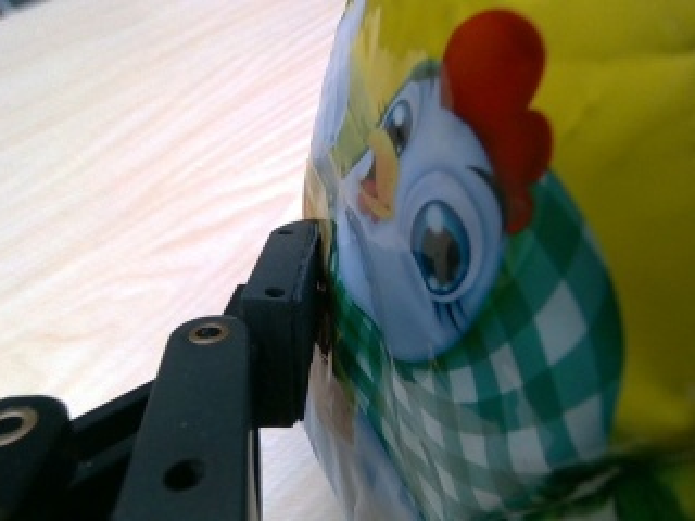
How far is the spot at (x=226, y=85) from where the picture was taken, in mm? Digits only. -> 295
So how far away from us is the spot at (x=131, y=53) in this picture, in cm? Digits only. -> 34
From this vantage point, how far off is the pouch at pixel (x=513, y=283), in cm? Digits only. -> 5
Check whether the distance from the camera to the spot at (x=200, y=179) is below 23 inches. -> Yes.
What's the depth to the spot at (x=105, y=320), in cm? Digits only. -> 20
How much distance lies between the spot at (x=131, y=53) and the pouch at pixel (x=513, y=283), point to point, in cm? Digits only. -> 36
